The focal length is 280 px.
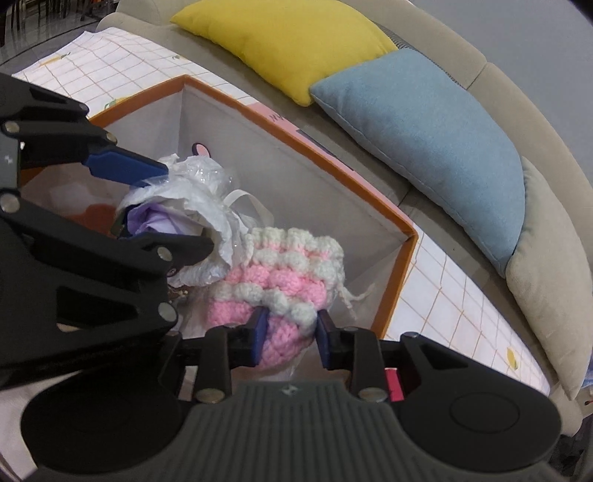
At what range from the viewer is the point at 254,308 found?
0.13m

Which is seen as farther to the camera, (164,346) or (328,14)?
(328,14)

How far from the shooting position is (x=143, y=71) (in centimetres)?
33.3

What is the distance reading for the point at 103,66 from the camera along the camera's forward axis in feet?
1.03

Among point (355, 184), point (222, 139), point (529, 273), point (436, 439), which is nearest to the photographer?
point (436, 439)

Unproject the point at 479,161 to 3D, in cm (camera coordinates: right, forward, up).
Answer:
(29.5, 34.9, 13.9)

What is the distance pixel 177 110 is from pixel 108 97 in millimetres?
215

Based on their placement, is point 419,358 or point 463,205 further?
point 463,205

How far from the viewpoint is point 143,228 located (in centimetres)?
13.0

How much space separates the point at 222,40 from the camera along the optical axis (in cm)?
38.9

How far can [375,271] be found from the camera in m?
0.19

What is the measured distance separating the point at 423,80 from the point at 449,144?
0.17 meters

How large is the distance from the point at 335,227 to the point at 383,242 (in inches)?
1.49

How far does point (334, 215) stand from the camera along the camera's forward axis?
19.8 centimetres

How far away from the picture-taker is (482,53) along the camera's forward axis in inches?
26.52

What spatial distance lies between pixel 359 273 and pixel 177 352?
165 mm

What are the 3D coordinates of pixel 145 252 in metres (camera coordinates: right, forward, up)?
(-0.049, 0.083, -0.001)

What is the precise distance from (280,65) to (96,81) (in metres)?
0.30

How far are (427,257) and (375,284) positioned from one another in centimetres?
20.1

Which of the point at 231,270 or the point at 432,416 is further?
the point at 231,270

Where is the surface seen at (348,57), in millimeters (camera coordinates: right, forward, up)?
(96, 388, 331)

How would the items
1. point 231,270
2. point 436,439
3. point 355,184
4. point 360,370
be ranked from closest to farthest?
1. point 436,439
2. point 360,370
3. point 231,270
4. point 355,184

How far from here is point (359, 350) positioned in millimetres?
78
